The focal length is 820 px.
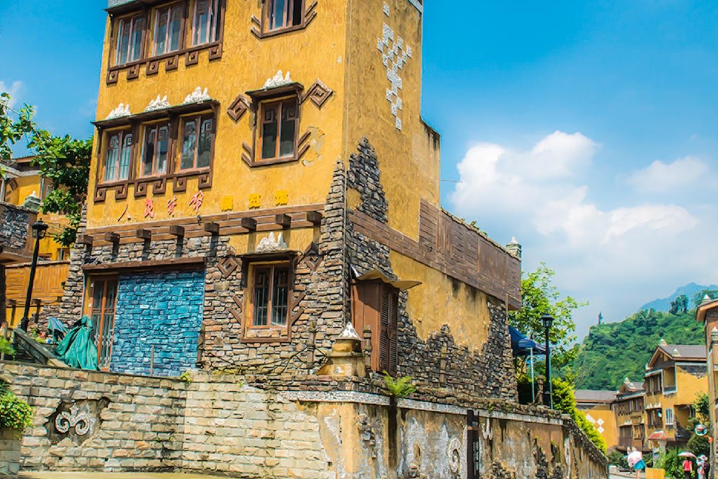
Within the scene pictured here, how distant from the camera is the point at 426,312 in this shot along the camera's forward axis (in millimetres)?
20697

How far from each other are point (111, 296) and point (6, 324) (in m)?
6.20

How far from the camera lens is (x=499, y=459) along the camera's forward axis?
19.9 meters

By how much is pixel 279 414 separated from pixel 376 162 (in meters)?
6.80

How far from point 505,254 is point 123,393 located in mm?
15960

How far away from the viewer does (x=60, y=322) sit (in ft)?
55.9

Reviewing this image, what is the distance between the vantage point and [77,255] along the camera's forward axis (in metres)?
19.7

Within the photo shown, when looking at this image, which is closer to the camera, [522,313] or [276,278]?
[276,278]

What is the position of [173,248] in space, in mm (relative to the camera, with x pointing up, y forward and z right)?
(-197, 18512, -4266)

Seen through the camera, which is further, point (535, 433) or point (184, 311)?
point (535, 433)

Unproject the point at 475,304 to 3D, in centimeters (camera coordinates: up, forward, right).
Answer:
(-188, 2421, 334)

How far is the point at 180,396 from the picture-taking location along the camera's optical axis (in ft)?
49.8

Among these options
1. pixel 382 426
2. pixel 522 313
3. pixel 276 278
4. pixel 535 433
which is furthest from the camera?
pixel 522 313

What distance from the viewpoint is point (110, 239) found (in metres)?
19.2

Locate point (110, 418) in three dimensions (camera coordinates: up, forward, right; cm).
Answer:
(-306, 1372, -425)

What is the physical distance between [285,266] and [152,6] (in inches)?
318

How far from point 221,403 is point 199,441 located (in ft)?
2.70

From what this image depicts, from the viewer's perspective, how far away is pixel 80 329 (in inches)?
601

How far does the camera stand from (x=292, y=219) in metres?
17.3

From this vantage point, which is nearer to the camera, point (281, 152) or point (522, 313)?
point (281, 152)

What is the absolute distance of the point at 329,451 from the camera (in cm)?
1374

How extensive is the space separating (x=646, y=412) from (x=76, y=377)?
6229 cm

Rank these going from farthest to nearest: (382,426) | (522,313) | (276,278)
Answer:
(522,313) → (276,278) → (382,426)
